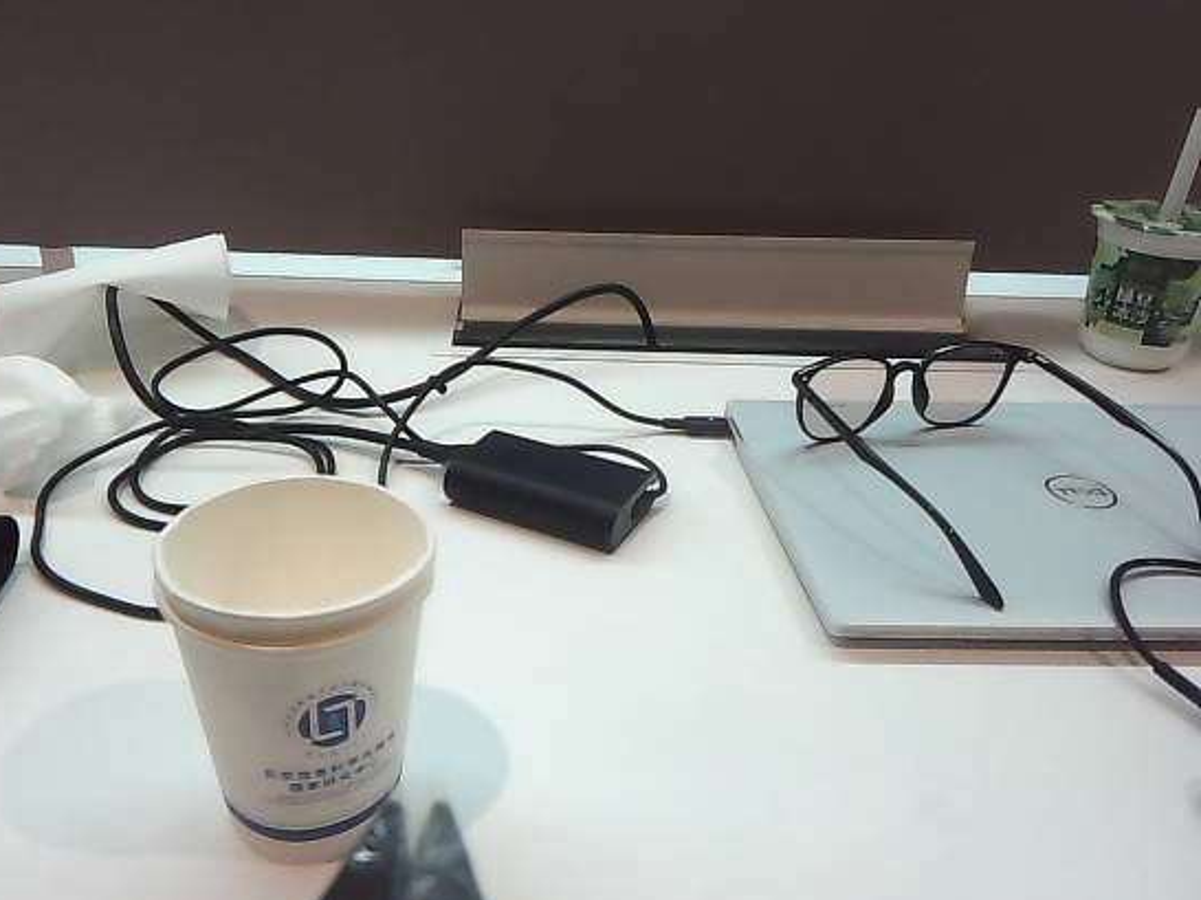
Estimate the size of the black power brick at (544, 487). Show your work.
Physical size ≈ 9.6 cm
Edge pixels: (447, 462), (643, 514)
Apparent size = √((643 - 447)² + (514 - 462)²) = 203 px
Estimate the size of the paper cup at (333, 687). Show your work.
Physical size ≈ 10.3 cm
Edge pixels: (266, 482), (375, 812)
Apparent size = √((375 - 266)² + (812 - 482)²) = 348 px
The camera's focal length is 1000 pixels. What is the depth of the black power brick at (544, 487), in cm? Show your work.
Depth = focal length · physical size / apparent size = 1000 · 9.6 / 203 = 47.3 cm
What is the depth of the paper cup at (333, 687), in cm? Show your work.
Depth = focal length · physical size / apparent size = 1000 · 10.3 / 348 = 29.6 cm
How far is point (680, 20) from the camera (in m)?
0.682
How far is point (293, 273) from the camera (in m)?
0.800
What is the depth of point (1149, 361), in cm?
64.8
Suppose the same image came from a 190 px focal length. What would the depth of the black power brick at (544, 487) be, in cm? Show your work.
Depth = focal length · physical size / apparent size = 190 · 9.6 / 203 = 9.0 cm
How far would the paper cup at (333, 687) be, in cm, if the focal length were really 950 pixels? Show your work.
Depth = focal length · physical size / apparent size = 950 · 10.3 / 348 = 28.1 cm
